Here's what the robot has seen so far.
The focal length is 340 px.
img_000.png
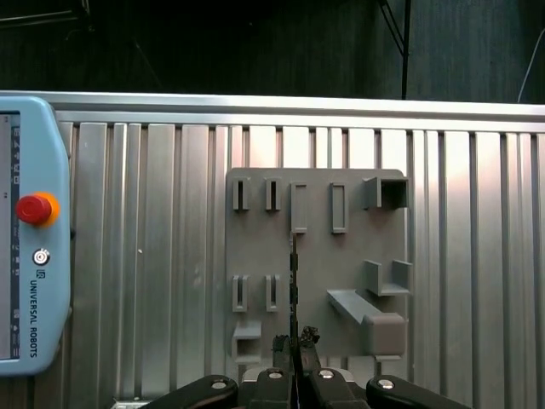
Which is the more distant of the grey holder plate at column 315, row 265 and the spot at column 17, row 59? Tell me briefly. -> Probably the spot at column 17, row 59.
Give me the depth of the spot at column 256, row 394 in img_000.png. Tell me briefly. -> The spot at column 256, row 394 in img_000.png sits about 98mm away.
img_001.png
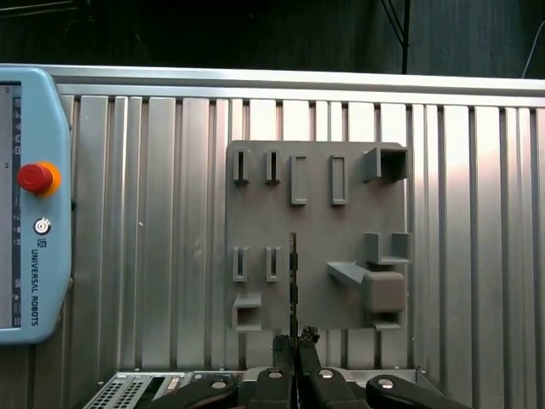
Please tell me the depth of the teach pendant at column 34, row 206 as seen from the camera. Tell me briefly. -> About 350mm from the camera.
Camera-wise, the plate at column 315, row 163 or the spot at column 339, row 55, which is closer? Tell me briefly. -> The plate at column 315, row 163 is closer to the camera.
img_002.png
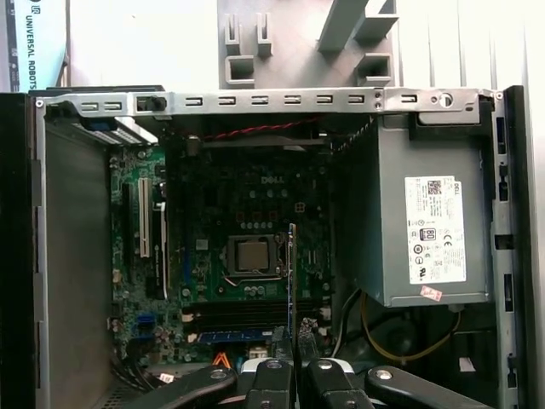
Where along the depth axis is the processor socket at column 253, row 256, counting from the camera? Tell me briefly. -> It's roughly 374mm from the lens.
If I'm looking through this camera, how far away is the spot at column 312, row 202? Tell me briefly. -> I'd say 385mm.
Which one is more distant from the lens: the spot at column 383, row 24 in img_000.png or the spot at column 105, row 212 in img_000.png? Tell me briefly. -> The spot at column 383, row 24 in img_000.png, I'd say.
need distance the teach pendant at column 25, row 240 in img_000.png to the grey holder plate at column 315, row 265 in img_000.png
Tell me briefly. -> It's about 312mm.
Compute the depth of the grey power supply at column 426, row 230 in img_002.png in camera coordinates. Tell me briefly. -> Roughly 245mm from the viewpoint.
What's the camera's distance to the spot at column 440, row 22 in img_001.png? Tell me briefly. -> Approximately 1285mm.
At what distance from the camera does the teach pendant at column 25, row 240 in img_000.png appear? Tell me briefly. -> Estimated at 350mm.
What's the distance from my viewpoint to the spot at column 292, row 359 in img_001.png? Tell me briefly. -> The depth is 134mm.
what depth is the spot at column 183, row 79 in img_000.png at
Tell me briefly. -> 1228mm, roughly.
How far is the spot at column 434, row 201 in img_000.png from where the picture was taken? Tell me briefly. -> About 406mm from the camera.
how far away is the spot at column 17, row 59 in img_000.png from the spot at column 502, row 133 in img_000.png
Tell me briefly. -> My estimate is 1512mm.
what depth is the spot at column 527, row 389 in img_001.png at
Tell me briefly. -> It's 400mm away.
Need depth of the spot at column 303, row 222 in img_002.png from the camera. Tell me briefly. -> Close to 383mm.
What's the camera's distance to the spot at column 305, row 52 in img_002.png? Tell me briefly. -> Roughly 396mm from the viewpoint.
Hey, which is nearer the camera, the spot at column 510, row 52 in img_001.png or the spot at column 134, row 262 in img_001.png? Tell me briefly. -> The nearer one is the spot at column 134, row 262 in img_001.png.
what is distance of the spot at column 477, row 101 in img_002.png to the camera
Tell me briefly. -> Looks like 236mm.
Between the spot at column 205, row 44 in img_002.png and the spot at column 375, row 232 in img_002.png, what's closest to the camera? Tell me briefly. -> The spot at column 375, row 232 in img_002.png, it seems.
